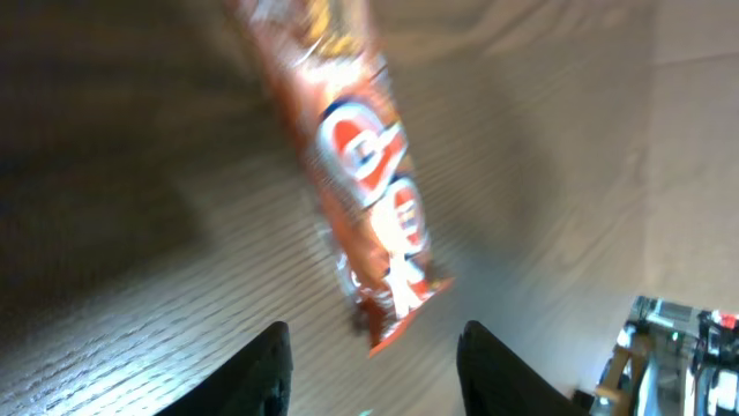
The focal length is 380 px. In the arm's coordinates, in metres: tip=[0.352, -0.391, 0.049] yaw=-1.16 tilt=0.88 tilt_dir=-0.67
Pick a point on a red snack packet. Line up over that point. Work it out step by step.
Red snack packet: pixel (312, 36)
Going straight down, the gripper lands at: (262, 296)
Offset right in the image ≈ 0.005 m
Offset up in the image ≈ 0.083 m
Image right, in the arm's axes = (cos(yaw), sin(yaw)) = (cos(-1.16), sin(-1.16)) = (0.399, -0.917)
Image up, in the arm's axes = (-sin(yaw), cos(yaw)) = (0.917, 0.399)
Move = offset right × image right + offset up × image up = 0.005 × (0.399, -0.917) + 0.083 × (0.917, 0.399) = (0.078, 0.029) m
Target = tip + move = (0.352, -0.391) + (0.078, 0.029) = (0.430, -0.362) m
Length of the move = √(0.078² + 0.029²) = 0.083 m
Lined up before moving (within 0.02 m)? 0.083 ≥ 0.02, so no
